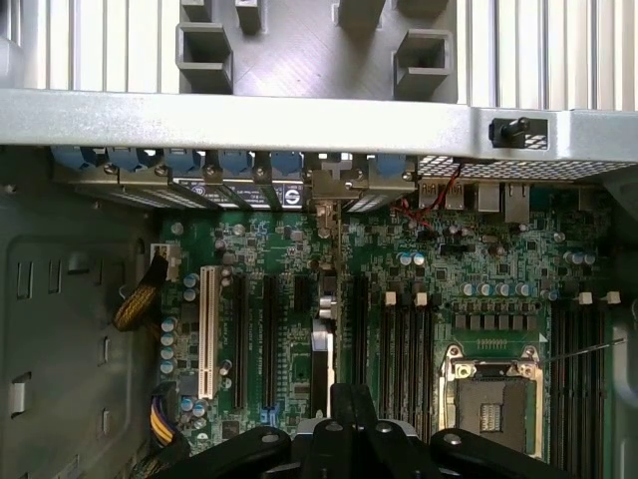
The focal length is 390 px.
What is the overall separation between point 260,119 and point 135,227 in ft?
0.514

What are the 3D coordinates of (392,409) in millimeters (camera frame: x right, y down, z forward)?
(51, 115, 271)

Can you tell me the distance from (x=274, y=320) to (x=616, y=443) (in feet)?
0.850

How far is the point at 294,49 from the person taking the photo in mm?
290

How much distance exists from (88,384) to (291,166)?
0.148 m

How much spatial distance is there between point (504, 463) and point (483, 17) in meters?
0.329

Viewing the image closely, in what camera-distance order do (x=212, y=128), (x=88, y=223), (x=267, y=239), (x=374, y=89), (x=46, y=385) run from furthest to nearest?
(x=374, y=89) > (x=267, y=239) > (x=88, y=223) > (x=46, y=385) > (x=212, y=128)

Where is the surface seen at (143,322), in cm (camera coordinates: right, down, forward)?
(-11.3, 5.1, 25.1)

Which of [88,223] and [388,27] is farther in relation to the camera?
[388,27]

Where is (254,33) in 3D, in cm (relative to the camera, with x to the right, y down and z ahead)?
(-4.7, -15.6, 28.8)

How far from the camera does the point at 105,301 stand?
0.207 m

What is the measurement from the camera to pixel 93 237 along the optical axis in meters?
0.193

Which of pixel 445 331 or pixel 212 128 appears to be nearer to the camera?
pixel 212 128

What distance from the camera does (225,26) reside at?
0.938 ft

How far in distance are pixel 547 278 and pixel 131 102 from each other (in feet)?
0.923

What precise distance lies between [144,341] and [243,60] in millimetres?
210

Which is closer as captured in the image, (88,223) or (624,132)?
(624,132)

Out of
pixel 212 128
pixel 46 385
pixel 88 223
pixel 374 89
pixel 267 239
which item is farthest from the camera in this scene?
pixel 374 89

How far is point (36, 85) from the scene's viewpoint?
0.947 feet

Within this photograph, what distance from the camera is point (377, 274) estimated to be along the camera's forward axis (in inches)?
10.80

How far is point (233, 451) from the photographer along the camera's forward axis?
92 millimetres

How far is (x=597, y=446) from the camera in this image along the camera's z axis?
10.97 inches

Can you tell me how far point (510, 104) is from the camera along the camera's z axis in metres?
0.304
